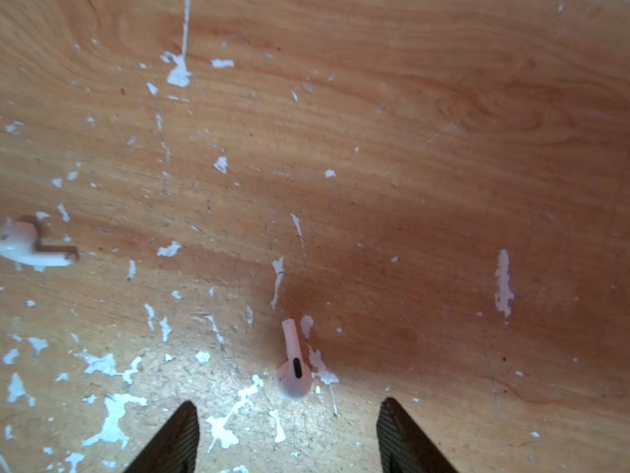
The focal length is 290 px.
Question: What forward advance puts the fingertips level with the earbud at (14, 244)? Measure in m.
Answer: The along-axis distance from the fingertips to the earbud at (14, 244) works out to 0.056 m.

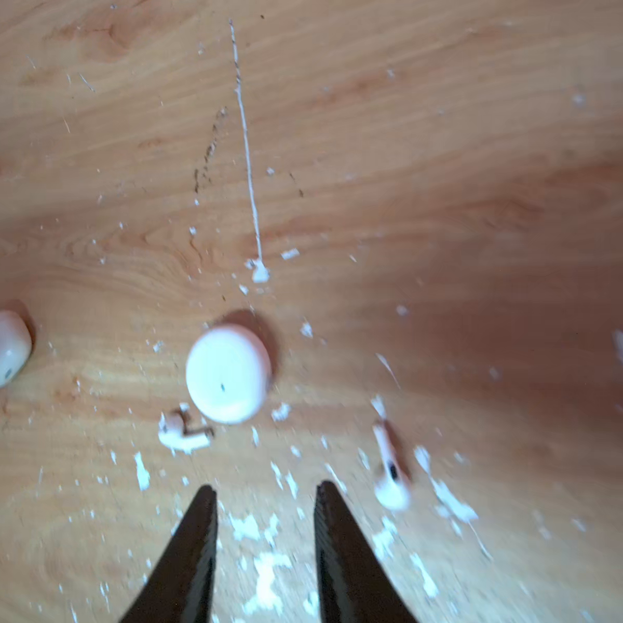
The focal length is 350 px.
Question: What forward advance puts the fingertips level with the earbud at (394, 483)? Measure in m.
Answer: The along-axis distance from the fingertips to the earbud at (394, 483) works out to 0.043 m.

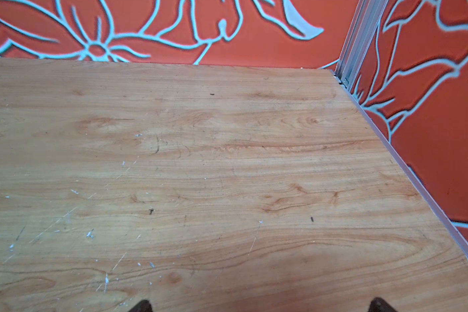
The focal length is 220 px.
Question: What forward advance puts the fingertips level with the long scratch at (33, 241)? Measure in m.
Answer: The along-axis distance from the fingertips to the long scratch at (33, 241) works out to 0.076 m.

